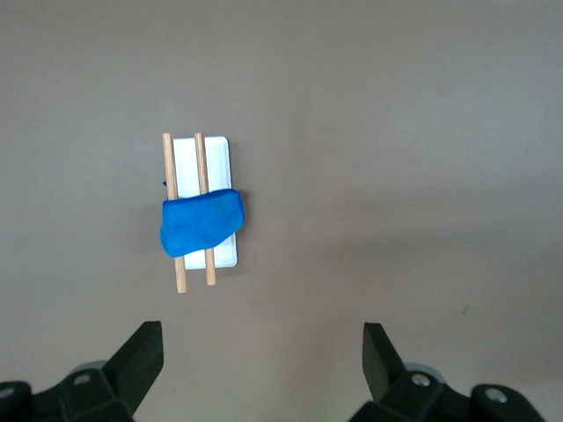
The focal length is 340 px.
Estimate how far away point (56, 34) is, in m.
0.589
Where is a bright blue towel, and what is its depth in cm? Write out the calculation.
Position in the image: (200, 221)
Endpoints: (160, 231), (244, 214)
Size in pixels = √((244 - 160)² + (231 - 214)²) = 86 px
Physical size ≈ 13.8 cm
Depth = focal length × physical size / size in pixels = 340 × 13.8 / 86 = 54.6 cm
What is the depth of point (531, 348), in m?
0.696
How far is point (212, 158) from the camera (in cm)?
61.6
